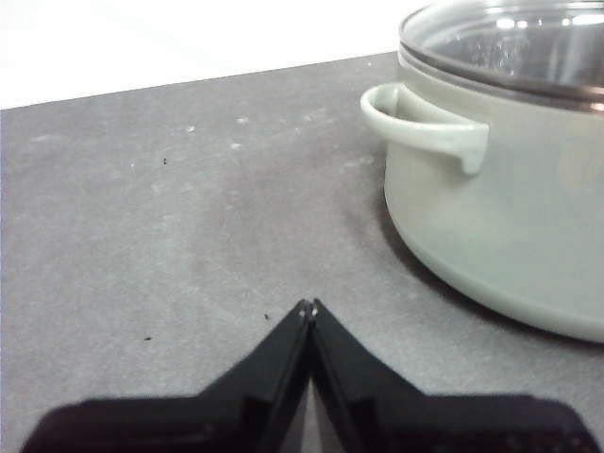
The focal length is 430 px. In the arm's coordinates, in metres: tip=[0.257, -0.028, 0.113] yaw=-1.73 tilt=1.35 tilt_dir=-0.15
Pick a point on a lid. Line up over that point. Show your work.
Lid: at (510, 42)
Where the gripper would land: below the image
Offset right in the image ~ 0.151 m
Offset up in the image ~ 0.243 m
Image right, in the arm's axes = (cos(yaw), sin(yaw)) = (cos(-1.73), sin(-1.73)) = (-0.159, -0.987)
Image up, in the arm's axes = (-sin(yaw), cos(yaw)) = (0.987, -0.159)
Move = offset right * image right + offset up * image up = 0.151 * (-0.159, -0.987) + 0.243 * (0.987, -0.159) = (0.216, -0.188) m
Target = tip + move = (0.257, -0.028) + (0.216, -0.188) = (0.473, -0.216) m
Length of the move = sqrt(0.216**2 + (-0.188)**2) = 0.286 m
Lined up already (within 0.02 m)? 0.286 >= 0.02, so no
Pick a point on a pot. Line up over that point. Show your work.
Pot: at (500, 209)
Where the gripper would land: below the image
Offset right in the image ~ 0.091 m
Offset up in the image ~ 0.078 m
Image right, in the arm's axes = (cos(yaw), sin(yaw)) = (cos(-1.73), sin(-1.73)) = (-0.159, -0.987)
Image up, in the arm's axes = (-sin(yaw), cos(yaw)) = (0.987, -0.159)
Move = offset right * image right + offset up * image up = 0.091 * (-0.159, -0.987) + 0.078 * (0.987, -0.159) = (0.063, -0.102) m
Target = tip + move = (0.257, -0.028) + (0.063, -0.102) = (0.320, -0.130) m
Length of the move = sqrt(0.063**2 + (-0.102)**2) = 0.120 m
Lined up already (within 0.02 m)? 0.120 >= 0.02, so no
